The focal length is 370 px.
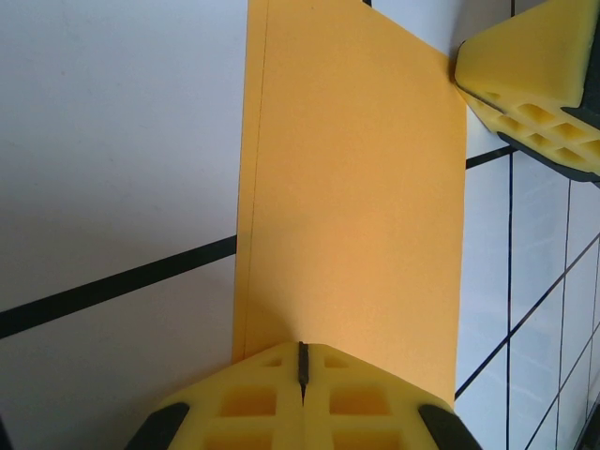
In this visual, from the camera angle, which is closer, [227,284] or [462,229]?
[227,284]

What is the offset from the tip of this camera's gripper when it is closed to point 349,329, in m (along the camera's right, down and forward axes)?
(0.013, -0.004, 0.014)

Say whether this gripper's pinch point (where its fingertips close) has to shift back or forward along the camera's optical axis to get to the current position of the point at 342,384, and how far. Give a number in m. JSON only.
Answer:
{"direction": "back", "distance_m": 0.023}

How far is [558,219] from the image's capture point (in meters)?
0.232

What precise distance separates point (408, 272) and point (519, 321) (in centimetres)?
12.4

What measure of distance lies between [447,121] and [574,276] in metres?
0.222

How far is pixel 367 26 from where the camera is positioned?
9.9 centimetres

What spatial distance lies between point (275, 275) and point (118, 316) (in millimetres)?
35

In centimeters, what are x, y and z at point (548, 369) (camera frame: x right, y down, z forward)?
(17.5, 9.9, 25.6)

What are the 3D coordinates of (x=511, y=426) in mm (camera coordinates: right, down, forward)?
(126, 117, 217)

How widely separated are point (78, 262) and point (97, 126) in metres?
0.023

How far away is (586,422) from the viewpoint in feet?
1.210

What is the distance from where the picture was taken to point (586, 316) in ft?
1.034

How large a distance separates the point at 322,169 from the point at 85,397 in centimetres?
6.9

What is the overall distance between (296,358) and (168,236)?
0.125 ft

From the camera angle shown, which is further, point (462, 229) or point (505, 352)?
point (505, 352)

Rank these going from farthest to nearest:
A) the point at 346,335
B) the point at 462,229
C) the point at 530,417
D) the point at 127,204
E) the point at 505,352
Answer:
1. the point at 530,417
2. the point at 505,352
3. the point at 462,229
4. the point at 346,335
5. the point at 127,204

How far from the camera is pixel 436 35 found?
12.1 centimetres

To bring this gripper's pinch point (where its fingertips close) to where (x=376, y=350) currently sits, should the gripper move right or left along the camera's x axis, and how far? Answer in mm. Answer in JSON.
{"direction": "right", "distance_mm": 24}

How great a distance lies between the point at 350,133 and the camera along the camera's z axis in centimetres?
9.9

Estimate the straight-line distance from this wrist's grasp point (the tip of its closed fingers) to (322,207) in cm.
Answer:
4.0

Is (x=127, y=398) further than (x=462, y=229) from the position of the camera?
No

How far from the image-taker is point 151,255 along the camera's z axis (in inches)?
2.68

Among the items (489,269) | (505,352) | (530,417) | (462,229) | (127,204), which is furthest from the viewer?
(530,417)

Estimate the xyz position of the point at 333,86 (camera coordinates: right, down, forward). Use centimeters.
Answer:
(0.9, -3.5, 9.3)

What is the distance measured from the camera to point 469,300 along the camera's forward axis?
0.159 m

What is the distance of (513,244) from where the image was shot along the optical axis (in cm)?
18.6
